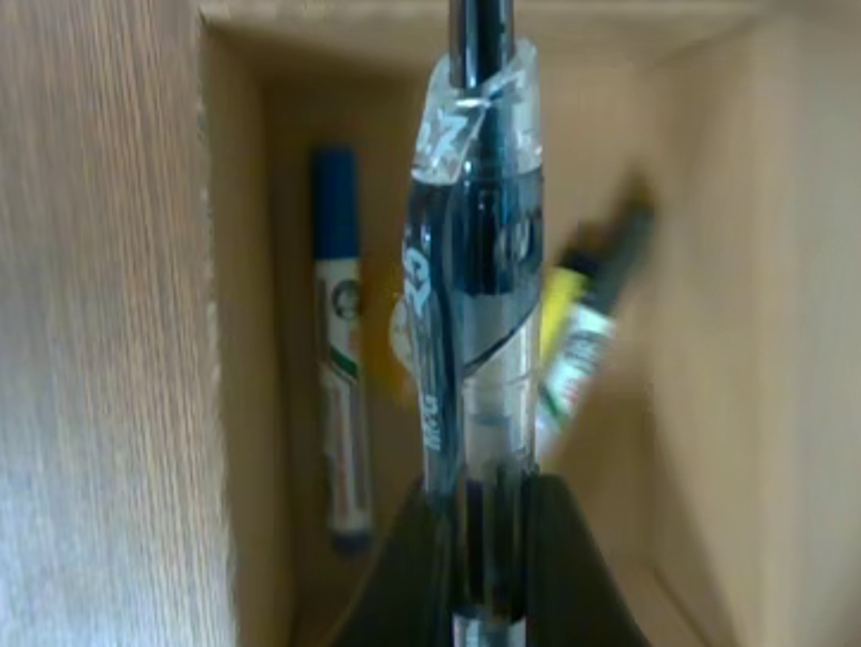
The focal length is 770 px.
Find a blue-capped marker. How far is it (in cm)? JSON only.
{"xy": [336, 224], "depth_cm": 25.6}
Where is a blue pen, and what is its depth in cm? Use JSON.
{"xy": [472, 248], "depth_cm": 7.4}
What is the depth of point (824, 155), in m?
0.205
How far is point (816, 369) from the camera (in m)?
0.210
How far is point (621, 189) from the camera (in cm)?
28.3
